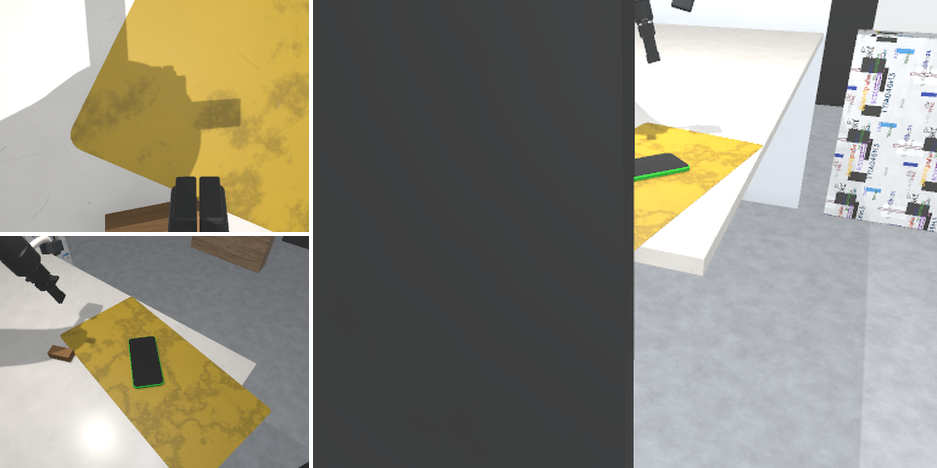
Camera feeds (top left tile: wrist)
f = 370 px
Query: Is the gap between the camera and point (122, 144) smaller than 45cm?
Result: Yes.
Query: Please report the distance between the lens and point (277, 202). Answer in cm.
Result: Somewhere near 25.8cm.
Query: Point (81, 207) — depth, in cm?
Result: I'd say 24.1cm.
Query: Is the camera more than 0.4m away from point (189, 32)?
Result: No.
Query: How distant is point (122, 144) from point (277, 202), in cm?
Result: Roughly 12.0cm.
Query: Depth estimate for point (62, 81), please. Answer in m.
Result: Looks like 0.224m.
